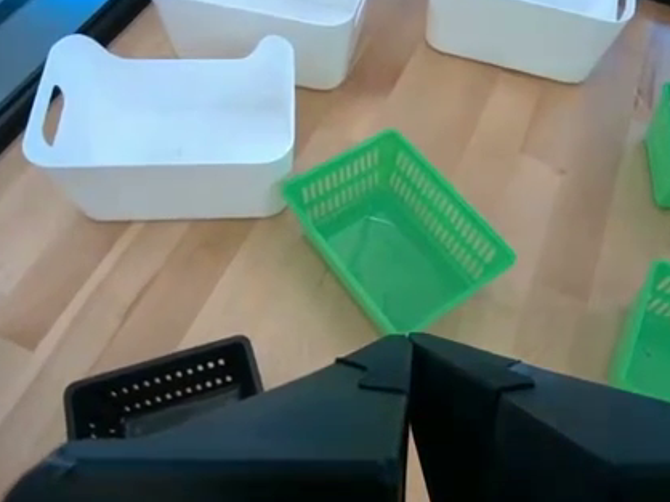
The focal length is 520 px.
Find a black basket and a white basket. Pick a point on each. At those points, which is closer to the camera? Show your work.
Black basket: at (143, 398), depth ≈ 34.1 cm
White basket: at (170, 148), depth ≈ 47.6 cm
Compare the depths: 34.1 < 47.6
Closer to the camera: black basket
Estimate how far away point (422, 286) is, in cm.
43.0
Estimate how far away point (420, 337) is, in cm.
10.6
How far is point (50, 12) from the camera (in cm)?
182.0
